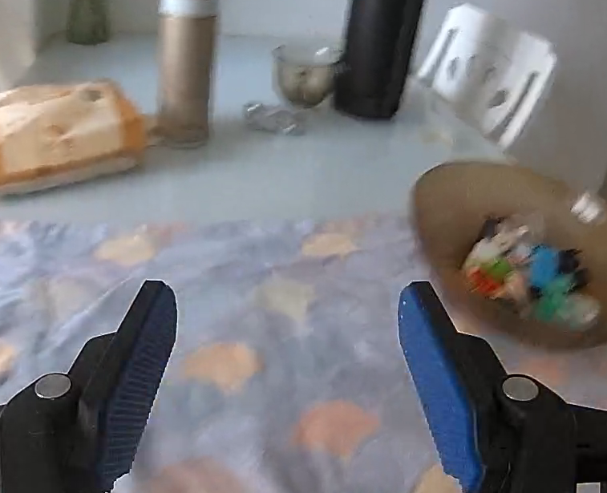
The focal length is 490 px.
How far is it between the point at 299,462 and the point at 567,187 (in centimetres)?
41.6

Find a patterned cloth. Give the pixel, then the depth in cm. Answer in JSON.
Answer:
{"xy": [208, 349], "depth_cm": 35.9}

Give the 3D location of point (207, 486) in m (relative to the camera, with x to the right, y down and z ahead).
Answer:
(-0.056, 0.149, 0.273)

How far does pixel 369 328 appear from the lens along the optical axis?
1.325 ft

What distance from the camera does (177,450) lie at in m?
0.288

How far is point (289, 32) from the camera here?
108.0 centimetres

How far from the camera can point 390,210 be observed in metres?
0.552

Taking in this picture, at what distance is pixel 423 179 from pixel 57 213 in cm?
36.3

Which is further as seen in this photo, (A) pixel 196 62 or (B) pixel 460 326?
(A) pixel 196 62

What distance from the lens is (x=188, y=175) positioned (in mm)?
544

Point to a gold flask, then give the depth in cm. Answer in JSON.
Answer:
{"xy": [187, 62], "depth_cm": 53.5}

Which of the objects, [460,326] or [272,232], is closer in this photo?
[460,326]

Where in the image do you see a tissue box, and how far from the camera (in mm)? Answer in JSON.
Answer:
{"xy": [59, 135], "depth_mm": 457}

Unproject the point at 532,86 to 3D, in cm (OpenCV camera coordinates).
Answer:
(42.8, -28.0, 80.6)

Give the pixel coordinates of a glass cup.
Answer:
(305,74)

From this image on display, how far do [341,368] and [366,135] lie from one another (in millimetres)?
439

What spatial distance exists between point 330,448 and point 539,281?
254mm

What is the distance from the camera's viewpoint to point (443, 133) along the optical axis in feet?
2.459

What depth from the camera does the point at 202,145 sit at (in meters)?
0.607

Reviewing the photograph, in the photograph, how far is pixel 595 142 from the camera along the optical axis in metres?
1.592

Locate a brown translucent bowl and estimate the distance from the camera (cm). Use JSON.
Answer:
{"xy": [456, 190], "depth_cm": 50.5}

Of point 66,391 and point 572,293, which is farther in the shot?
point 572,293
